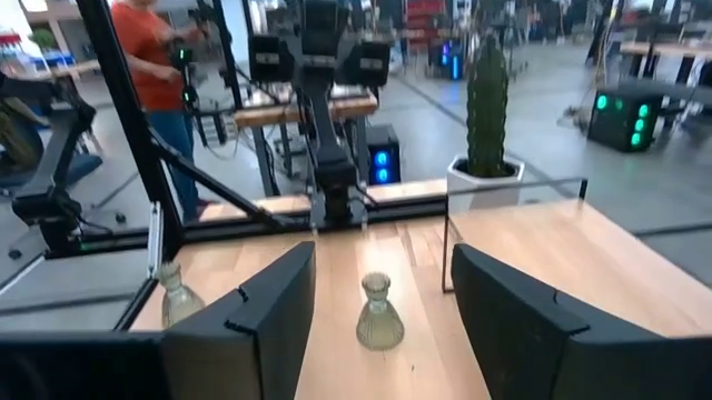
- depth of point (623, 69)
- 3424 millimeters.
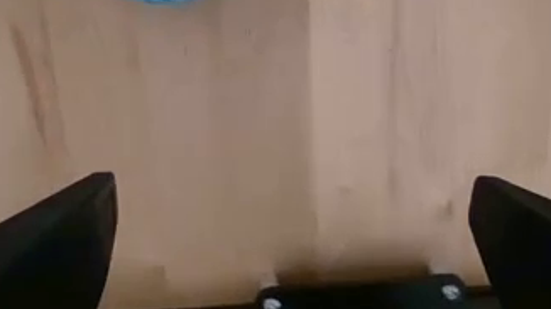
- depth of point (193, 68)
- 297 millimeters.
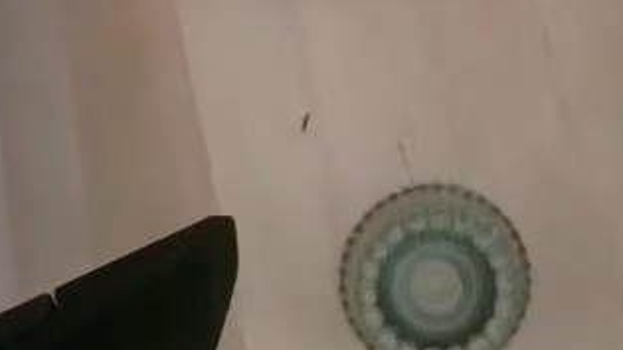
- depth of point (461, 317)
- 230 millimeters.
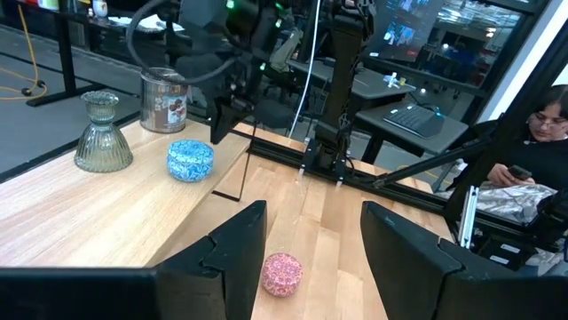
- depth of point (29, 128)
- 2044 millimeters.
